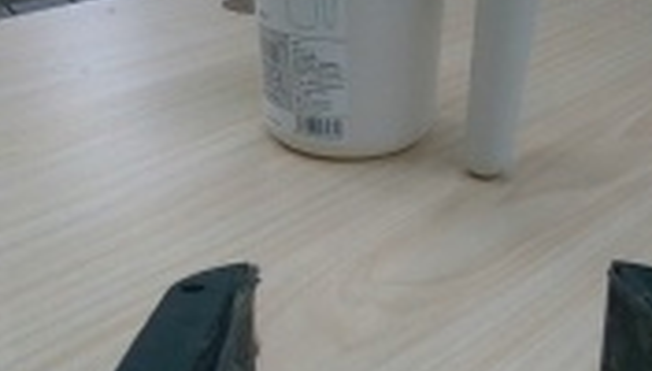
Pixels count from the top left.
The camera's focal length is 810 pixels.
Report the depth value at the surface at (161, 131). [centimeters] approximately 34.4 cm
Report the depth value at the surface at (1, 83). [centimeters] approximately 39.3 cm
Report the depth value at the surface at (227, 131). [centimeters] approximately 34.5 cm
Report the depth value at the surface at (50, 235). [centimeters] approximately 26.9 cm
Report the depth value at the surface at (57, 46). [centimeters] approximately 44.0 cm
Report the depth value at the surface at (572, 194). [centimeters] approximately 29.3 cm
